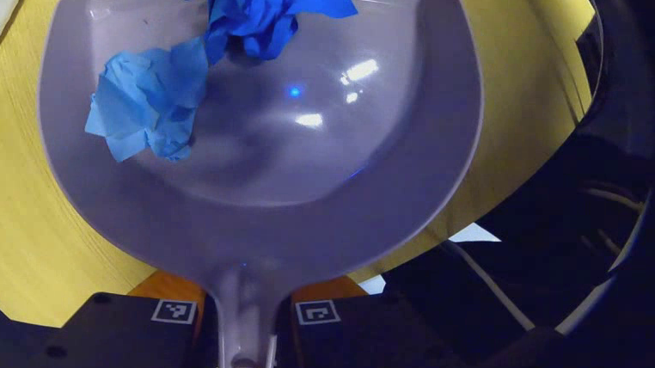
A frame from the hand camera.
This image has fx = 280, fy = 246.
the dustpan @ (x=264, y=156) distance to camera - 13.3 centimeters
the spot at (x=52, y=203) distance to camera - 11.7 centimeters
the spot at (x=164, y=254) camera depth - 9.8 centimeters
